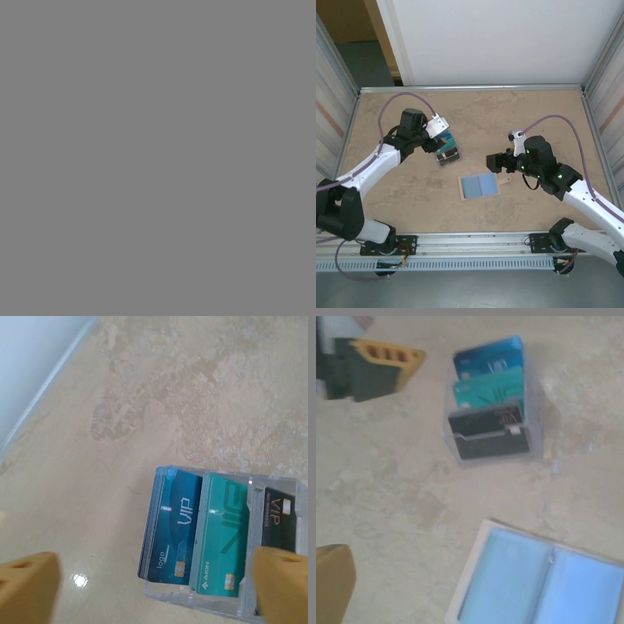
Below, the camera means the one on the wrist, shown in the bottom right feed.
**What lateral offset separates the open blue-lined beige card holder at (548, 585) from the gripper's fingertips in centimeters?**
right 3.6 centimetres

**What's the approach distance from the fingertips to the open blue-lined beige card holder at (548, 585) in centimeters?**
12.8 centimetres

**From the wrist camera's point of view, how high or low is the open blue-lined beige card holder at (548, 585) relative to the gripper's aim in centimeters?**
down 16.6 centimetres

